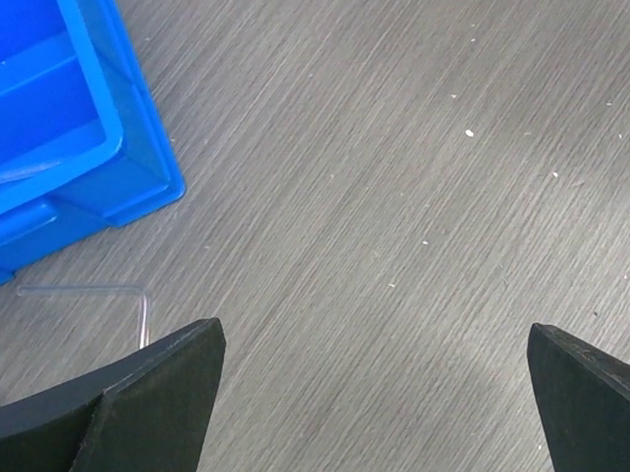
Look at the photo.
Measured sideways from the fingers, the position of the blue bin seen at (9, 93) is twenty-three centimetres left.
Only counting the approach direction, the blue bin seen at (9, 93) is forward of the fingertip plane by twenty-one centimetres.
